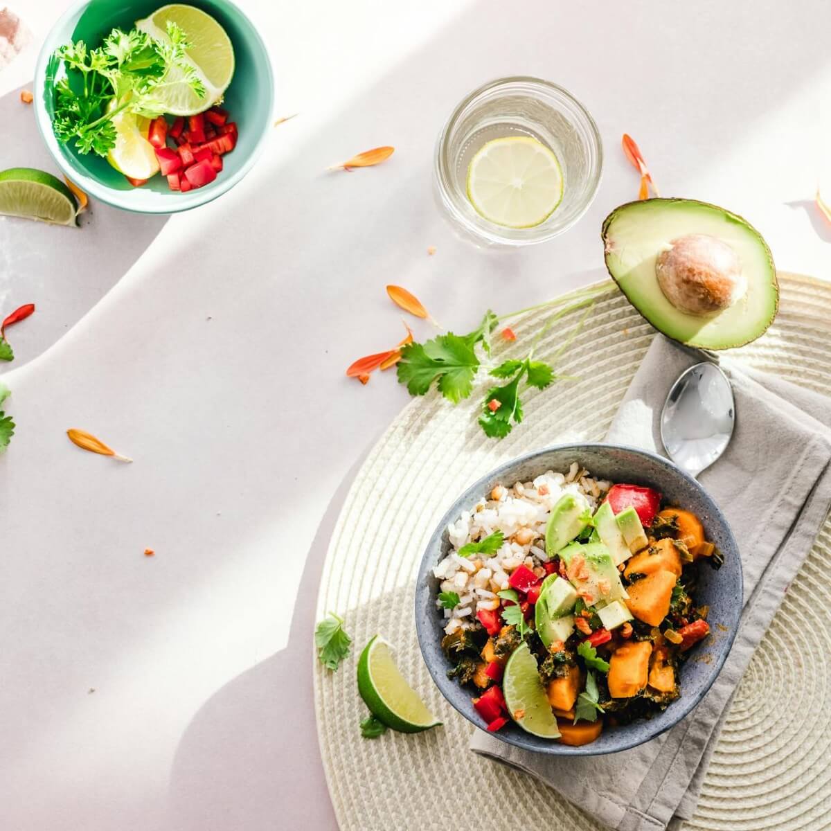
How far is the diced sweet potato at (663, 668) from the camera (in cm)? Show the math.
Edges: (660, 647), (663, 695)
Actual size across the line of sight ≈ 2.2 cm
Size in pixels = √((663 - 660)² + (695 - 647)²) = 48 px
Focal length ≈ 1810 px
Depth = focal length · actual size / size in pixels = 1810 · 2.2 / 48 = 83.0 cm
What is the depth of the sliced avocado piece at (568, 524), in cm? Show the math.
Edges: (589, 505), (545, 550)
Actual size across the line of sight ≈ 3.0 cm
Size in pixels = √((589 - 545)² + (550 - 505)²) = 63 px
Depth = focal length · actual size / size in pixels = 1810 · 3.0 / 63 = 86.2 cm
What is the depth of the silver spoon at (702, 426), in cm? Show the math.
Edges: (697, 363), (697, 476)
Actual size across the line of sight ≈ 5.6 cm
Size in pixels = 476 - 363 = 113 px
Depth = focal length · actual size / size in pixels = 1810 · 5.6 / 113 = 89.7 cm
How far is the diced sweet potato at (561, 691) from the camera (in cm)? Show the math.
Edges: (566, 666), (566, 712)
Actual size across the line of sight ≈ 2.1 cm
Size in pixels = 712 - 666 = 46 px
Depth = focal length · actual size / size in pixels = 1810 · 2.1 / 46 = 82.6 cm
